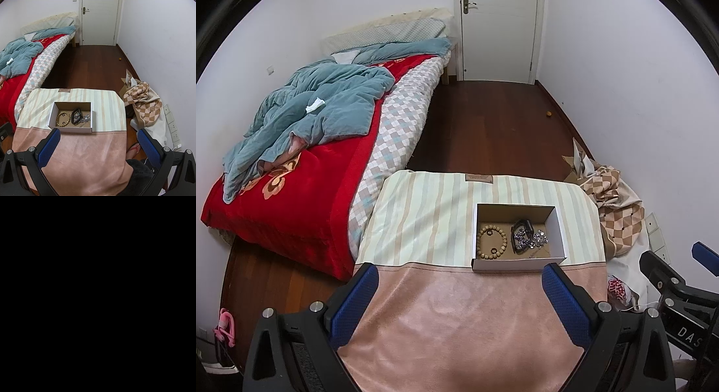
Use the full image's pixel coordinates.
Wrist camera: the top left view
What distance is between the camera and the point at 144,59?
1.063 meters

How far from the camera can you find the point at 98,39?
2.028 meters

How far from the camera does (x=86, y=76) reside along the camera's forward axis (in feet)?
4.402

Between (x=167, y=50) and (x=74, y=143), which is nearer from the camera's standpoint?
(x=74, y=143)

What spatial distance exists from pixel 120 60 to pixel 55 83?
1.274 metres

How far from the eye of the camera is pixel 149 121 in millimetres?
665

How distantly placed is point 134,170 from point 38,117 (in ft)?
1.838

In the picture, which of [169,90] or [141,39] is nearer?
[169,90]

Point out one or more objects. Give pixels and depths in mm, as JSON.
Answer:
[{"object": "box", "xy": [51, 114], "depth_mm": 372}]

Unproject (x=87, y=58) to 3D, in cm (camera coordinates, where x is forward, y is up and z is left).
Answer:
(167.3, 75.9, 19.5)

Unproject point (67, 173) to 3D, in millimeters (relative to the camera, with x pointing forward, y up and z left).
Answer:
(274, -308, 127)

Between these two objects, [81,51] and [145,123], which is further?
[81,51]

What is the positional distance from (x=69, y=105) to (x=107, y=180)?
0.380m

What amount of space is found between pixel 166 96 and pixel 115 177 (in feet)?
2.646

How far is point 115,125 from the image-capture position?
0.425 metres

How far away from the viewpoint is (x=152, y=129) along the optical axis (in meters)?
0.677

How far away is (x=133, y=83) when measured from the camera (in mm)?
961

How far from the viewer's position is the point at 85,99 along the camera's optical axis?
507 mm
